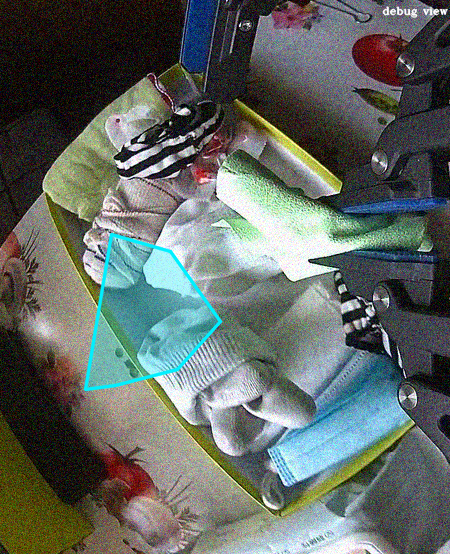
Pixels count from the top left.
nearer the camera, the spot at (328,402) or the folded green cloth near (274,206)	folded green cloth near (274,206)
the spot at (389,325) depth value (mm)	76
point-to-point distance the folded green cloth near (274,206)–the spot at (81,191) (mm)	156
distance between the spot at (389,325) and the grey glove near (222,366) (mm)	77
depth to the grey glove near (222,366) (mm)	133
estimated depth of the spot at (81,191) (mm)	199
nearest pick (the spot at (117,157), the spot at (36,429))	spot at (117,157)
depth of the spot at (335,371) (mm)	159
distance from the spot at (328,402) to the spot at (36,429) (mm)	243
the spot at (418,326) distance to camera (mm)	65
